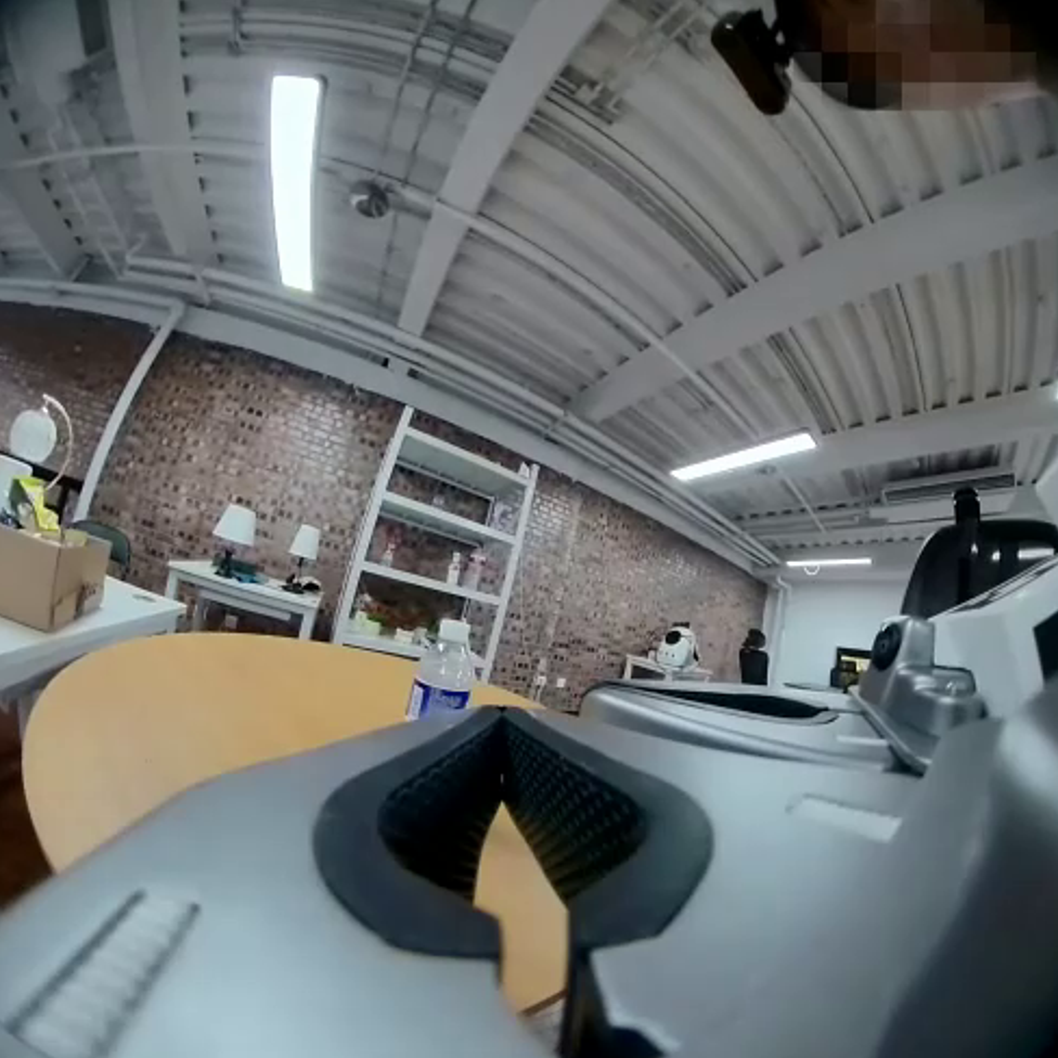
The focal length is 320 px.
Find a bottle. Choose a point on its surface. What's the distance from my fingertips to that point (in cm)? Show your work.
Where the fingertips would meet: at (516, 696), depth ≈ 11.0 cm
Bottle: at (443, 681), depth ≈ 31.3 cm
Forward = object depth - fingertip depth = 31.3 - 11.0 = 20.3 cm
Right of the fingertips ≈ -5.9 cm
Down from the fingertips ≈ 8.4 cm
Distance = sqrt(forward^2 + right^2 + down^2) = sqrt(20.3^2 + (-5.9)^2 + 8.4^2) = 22.7 cm
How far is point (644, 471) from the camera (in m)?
3.135
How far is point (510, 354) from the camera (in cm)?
249.9
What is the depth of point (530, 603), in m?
2.888
